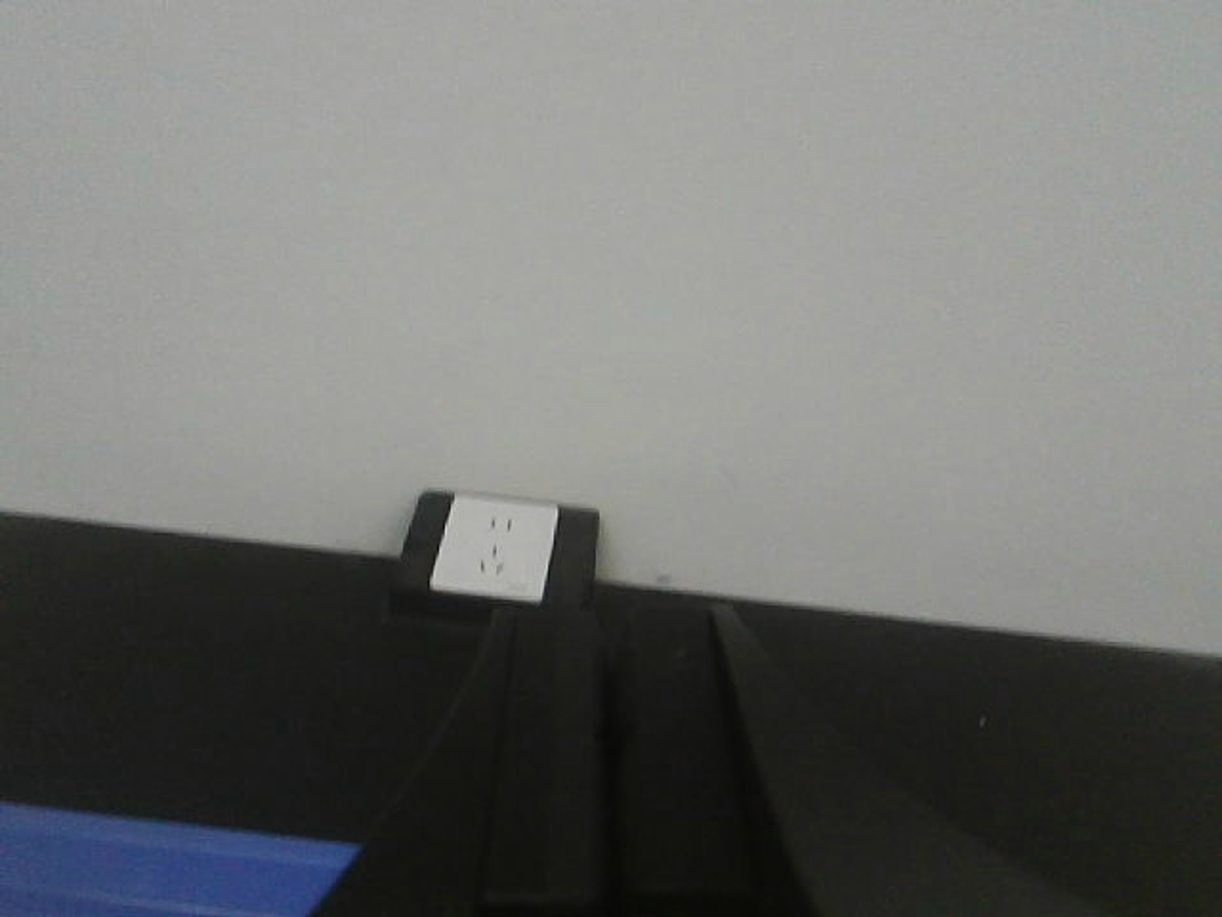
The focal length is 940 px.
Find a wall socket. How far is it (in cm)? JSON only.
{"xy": [493, 554], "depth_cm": 73.3}
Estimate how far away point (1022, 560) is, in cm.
75.5
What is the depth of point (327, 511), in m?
0.802
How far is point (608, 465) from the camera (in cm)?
76.4
